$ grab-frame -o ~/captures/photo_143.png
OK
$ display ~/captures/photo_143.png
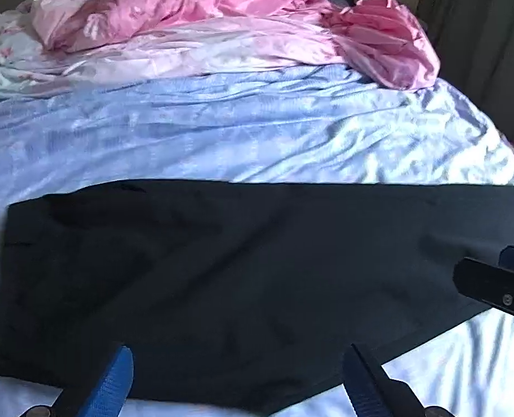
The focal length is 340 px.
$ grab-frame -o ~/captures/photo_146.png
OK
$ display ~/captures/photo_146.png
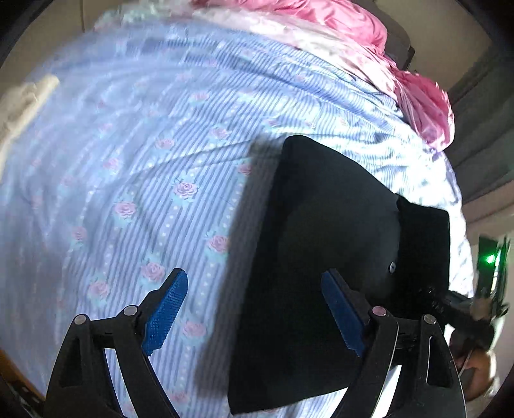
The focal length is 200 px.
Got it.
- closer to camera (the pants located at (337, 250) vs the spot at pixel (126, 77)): the pants located at (337, 250)
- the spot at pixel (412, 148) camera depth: 35.0 cm
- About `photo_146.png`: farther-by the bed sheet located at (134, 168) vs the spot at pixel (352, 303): 10.5 cm
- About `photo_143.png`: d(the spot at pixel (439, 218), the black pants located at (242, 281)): 34.7 cm
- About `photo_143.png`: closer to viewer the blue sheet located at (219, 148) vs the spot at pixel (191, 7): the blue sheet located at (219, 148)
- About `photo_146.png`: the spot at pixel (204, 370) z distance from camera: 14.3 cm
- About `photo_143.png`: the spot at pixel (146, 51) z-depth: 64.2 cm
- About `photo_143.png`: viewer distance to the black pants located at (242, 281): 38.7 cm
